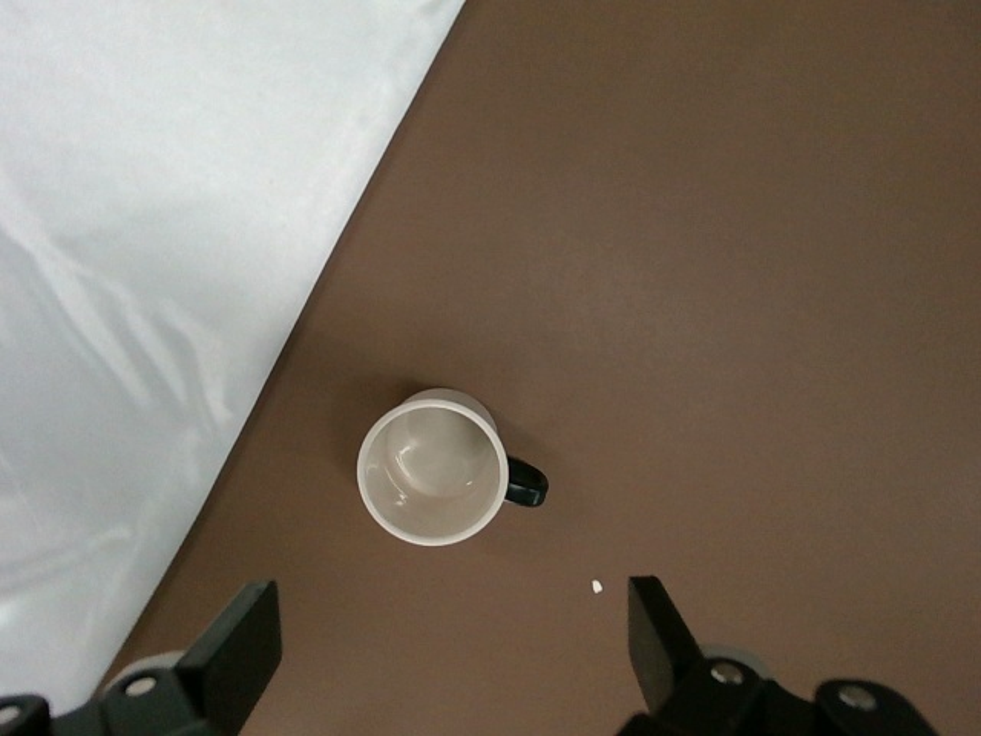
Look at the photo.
**Question:** Is the cup near [437, 474] leftwards compared to the claw?
**Answer:** Yes

**Question:** Would a 130 mm advance of the TCP along its approach vector fall short of the cup near [437, 474]?
**Answer:** Yes

